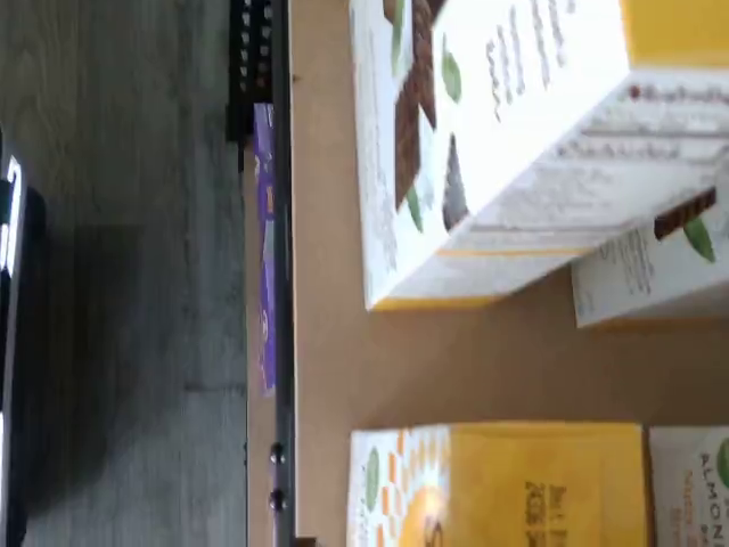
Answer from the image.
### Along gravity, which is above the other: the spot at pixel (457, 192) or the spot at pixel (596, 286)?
spot at pixel (457, 192)

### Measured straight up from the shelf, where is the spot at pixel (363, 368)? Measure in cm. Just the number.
0.0

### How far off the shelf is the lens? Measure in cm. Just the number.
27.4

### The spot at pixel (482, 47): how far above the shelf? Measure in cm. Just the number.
14.9

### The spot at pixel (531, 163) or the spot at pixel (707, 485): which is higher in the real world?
spot at pixel (531, 163)

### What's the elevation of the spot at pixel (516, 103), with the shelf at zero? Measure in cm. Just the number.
16.1

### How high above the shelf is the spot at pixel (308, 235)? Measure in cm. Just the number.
0.0

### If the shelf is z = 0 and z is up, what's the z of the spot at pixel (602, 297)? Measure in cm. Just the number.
2.4

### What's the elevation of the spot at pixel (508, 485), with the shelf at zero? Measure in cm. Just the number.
13.4

